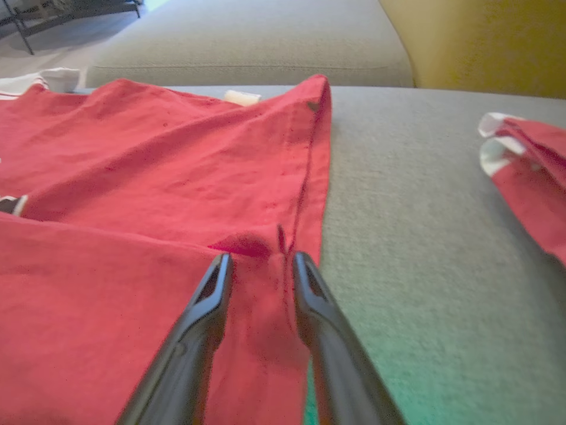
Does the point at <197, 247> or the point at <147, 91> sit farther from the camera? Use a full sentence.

In terms of distance to the camera, between the point at <197, 247> and the point at <147, 91> the larger belongs to the point at <147, 91>.

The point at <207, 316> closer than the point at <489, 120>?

Yes.

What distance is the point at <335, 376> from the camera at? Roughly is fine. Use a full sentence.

The distance from the camera to the point at <335, 376> is 6 centimetres.

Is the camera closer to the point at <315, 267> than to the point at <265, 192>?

Yes.

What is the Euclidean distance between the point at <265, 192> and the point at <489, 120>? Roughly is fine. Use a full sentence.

The distance of the point at <265, 192> from the point at <489, 120> is about 13 centimetres.

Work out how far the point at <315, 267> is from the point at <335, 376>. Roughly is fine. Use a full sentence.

As the crow flies, the point at <315, 267> to the point at <335, 376> is 4 centimetres.

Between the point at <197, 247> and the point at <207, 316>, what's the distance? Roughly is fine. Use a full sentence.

From the point at <197, 247> to the point at <207, 316> it is 5 centimetres.

